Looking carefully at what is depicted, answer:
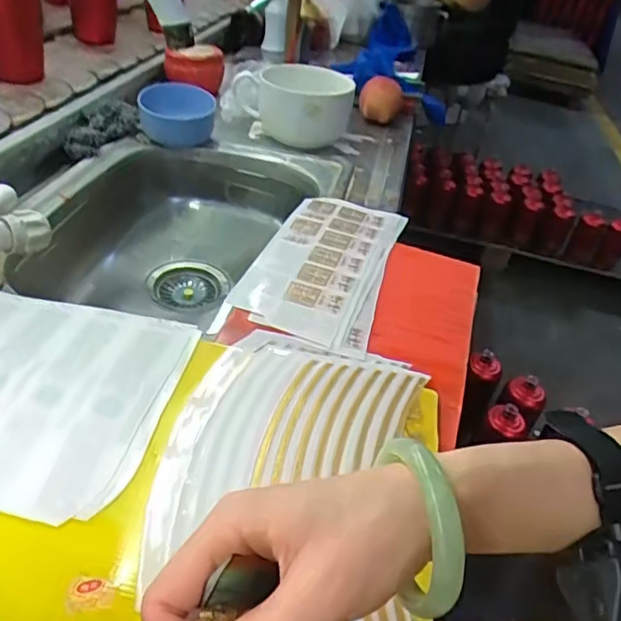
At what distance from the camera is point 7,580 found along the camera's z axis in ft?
1.03

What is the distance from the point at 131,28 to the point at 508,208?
1.51m

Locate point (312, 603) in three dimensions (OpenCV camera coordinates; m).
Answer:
(0.001, 0.105, 0.202)

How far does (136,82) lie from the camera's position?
2.927ft

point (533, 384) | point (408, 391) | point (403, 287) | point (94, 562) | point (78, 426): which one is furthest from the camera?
point (533, 384)

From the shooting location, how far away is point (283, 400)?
0.44 m

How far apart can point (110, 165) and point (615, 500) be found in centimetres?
70.0

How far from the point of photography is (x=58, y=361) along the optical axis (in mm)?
446

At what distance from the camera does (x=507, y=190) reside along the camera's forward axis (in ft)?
7.15

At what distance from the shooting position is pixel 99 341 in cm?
46.4

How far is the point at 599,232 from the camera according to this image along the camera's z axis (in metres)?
2.27

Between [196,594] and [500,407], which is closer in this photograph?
[196,594]

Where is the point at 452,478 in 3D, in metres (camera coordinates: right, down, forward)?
(0.062, 0.073, 0.247)

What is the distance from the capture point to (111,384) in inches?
17.02

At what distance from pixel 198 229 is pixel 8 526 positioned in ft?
1.75

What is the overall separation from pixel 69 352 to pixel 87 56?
30.53 inches

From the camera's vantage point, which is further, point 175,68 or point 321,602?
point 175,68

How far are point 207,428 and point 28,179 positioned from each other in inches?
19.38

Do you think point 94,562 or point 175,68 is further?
point 175,68

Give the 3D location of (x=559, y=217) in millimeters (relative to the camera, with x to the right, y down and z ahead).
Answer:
(955, -358, 2168)

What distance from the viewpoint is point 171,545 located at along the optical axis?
0.34 meters

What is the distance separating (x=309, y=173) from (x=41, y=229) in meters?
0.40

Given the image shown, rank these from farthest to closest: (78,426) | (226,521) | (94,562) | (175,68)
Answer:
(175,68) > (78,426) > (94,562) > (226,521)
